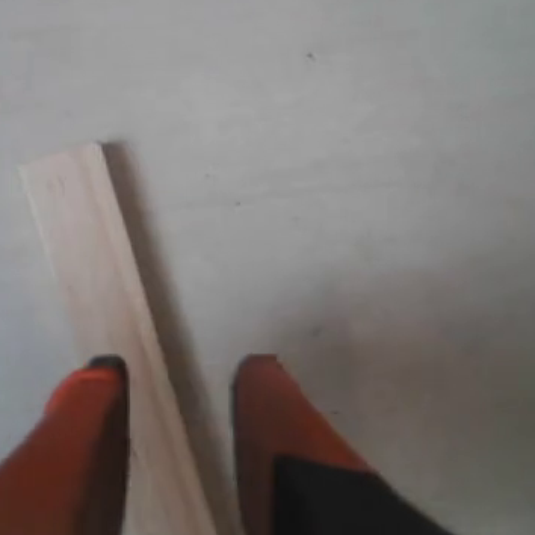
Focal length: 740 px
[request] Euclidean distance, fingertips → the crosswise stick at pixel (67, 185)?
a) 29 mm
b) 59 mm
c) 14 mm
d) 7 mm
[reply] b)
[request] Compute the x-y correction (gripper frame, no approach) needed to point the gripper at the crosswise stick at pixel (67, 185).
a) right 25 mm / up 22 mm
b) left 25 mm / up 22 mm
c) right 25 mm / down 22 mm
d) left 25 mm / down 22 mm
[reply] b)
